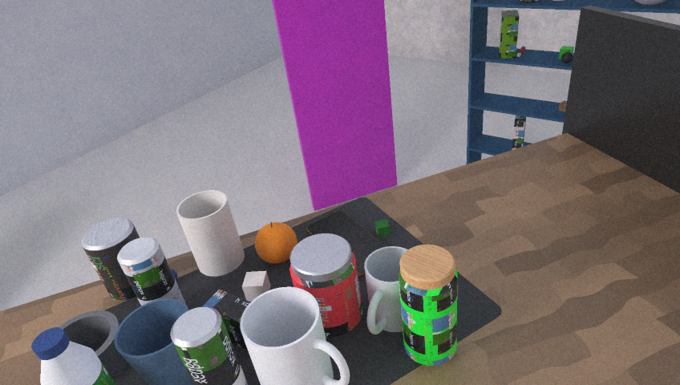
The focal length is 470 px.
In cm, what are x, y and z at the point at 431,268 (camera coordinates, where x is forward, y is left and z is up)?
(49.7, -9.7, -8.0)

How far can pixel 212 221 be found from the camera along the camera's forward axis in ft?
2.272

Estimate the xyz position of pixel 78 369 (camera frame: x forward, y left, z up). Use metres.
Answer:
(0.481, 0.266, -0.180)

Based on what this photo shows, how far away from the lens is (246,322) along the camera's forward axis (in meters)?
0.521

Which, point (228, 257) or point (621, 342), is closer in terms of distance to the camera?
point (621, 342)

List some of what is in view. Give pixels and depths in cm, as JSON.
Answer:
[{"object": "cube", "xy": [382, 228], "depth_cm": 76.3}, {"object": "can", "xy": [106, 253], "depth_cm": 66.8}, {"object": "jar", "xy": [428, 304], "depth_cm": 49.9}, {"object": "mug", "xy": [384, 292], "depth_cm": 57.3}]

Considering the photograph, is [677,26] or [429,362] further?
[677,26]

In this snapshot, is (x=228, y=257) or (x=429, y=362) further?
(x=228, y=257)

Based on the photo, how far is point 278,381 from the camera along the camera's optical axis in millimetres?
504

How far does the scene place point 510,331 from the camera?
0.590m

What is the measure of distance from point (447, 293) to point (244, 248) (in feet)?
1.332

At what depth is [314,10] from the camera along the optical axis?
181.6cm

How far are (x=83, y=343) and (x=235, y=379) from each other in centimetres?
27.4

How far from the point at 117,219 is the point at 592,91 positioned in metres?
0.855

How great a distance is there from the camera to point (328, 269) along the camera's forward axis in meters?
0.557

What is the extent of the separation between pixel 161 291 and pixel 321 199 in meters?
1.650

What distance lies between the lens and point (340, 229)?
789mm

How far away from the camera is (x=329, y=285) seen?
0.562m
